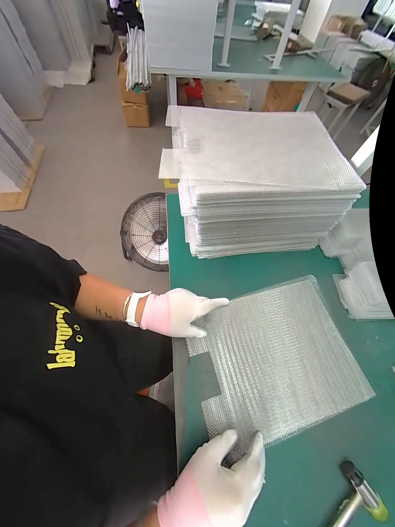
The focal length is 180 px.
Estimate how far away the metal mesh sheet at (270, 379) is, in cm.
36.8
